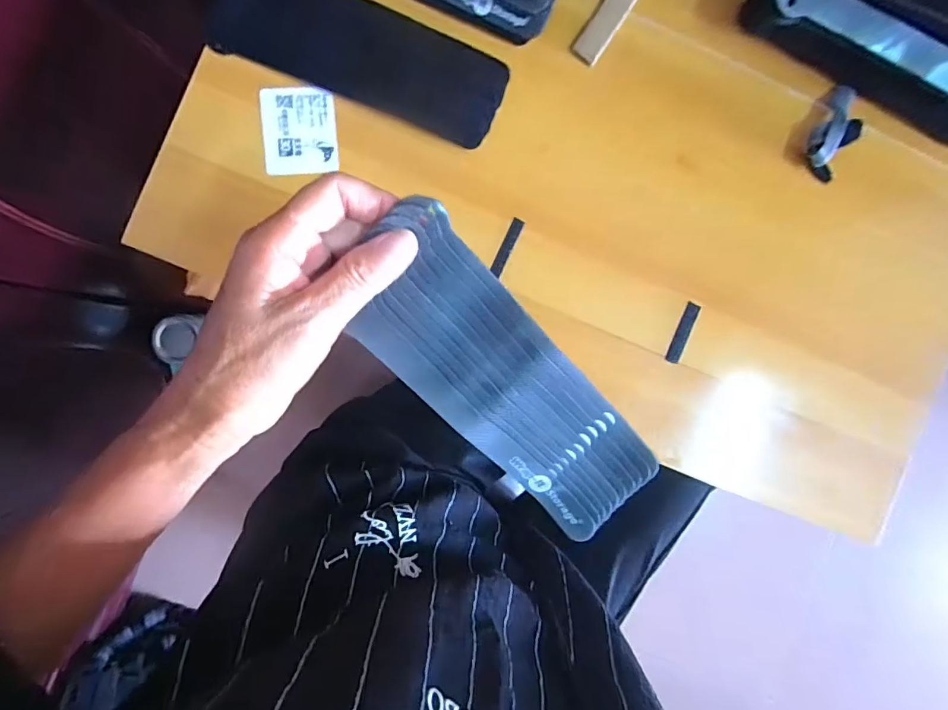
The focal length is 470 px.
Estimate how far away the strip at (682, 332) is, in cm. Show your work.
Opposite edges: (695, 303), (670, 362)
True span: about 4.8 cm
Span in pixels = sqrt((695 - 670)^2 + (362 - 303)^2) = 64 px
Distance = focal length * true span / span in pixels = 470 * 4.8 / 64 = 35.2 cm
